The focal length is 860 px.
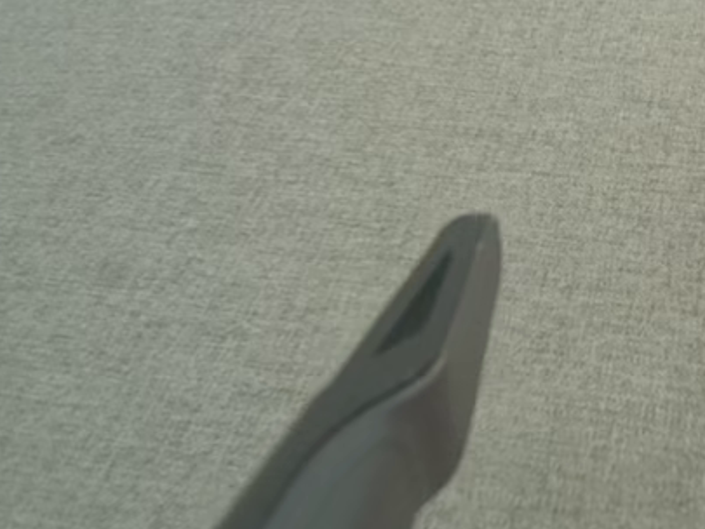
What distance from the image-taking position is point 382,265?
0.194m

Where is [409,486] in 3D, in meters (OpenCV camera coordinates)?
(0.005, 0.021, 0.083)

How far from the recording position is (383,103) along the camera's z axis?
0.229 meters

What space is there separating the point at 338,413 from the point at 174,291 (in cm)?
13.0

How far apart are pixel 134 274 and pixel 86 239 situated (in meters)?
0.019

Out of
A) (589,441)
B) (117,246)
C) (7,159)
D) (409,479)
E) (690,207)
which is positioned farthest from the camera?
(7,159)

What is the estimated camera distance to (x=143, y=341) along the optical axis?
0.199m

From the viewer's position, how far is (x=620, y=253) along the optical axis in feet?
0.585

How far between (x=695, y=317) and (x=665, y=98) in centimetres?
6.9

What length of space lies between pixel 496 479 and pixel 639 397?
30mm

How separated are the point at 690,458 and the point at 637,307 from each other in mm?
35

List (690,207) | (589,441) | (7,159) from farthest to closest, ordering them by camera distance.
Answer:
1. (7,159)
2. (690,207)
3. (589,441)

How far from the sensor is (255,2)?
280 millimetres

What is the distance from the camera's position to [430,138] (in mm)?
217

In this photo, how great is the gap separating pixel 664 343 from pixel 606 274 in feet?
0.070

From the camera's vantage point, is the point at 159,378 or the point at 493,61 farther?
the point at 493,61

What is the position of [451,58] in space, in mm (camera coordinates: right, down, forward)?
(26, -58, 236)

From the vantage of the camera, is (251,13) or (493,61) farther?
(251,13)

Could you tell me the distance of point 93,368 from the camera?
0.199 m

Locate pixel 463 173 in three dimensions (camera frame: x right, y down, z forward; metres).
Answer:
(0.026, -0.022, 0.205)

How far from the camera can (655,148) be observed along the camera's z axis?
194mm

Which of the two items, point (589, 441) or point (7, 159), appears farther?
point (7, 159)

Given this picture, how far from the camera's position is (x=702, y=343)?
15.9cm
